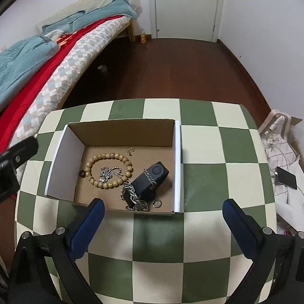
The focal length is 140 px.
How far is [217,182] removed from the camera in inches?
8.55

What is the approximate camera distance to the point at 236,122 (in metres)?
0.271

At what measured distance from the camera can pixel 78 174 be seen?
0.243 m

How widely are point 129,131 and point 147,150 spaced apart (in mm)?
52

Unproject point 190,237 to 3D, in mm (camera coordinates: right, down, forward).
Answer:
(55, 127, 183)

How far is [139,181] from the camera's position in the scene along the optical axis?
0.584 feet

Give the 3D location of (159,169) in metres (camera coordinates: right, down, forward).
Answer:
(0.008, 0.022, 0.178)

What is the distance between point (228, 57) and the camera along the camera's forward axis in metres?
1.303

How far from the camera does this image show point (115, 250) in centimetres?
18.1

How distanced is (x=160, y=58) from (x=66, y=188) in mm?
1484

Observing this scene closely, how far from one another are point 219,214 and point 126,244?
0.153 metres

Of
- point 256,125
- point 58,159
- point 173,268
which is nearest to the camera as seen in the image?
point 173,268

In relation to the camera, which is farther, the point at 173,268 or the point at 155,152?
the point at 155,152

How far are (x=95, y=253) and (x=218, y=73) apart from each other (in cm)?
148.4

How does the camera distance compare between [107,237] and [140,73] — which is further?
[140,73]

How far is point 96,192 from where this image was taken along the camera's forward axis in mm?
226

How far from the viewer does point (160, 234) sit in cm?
18.9
